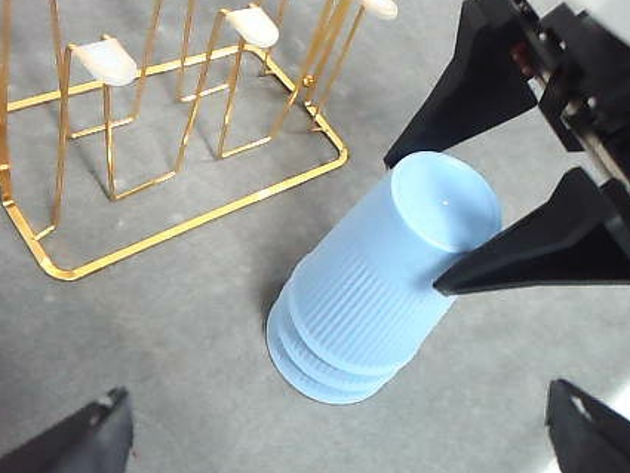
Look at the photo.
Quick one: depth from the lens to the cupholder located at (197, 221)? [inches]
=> 17.5 inches or so.
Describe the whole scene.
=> A stack of upside-down light blue cups stands on a grey surface, with black gripper fingers on either side of its upper end. A gold wire rack with whitish tips on its prongs sits at the upper left. Other dark, blurry parts show at the lower corners.
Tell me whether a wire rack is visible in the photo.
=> Yes, there is one.
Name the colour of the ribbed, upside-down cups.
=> The cups are light blue.
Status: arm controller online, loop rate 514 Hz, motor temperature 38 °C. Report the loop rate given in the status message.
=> The loop rate is 514 Hz.
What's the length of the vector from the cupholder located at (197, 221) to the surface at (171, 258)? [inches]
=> approx 1.3 inches
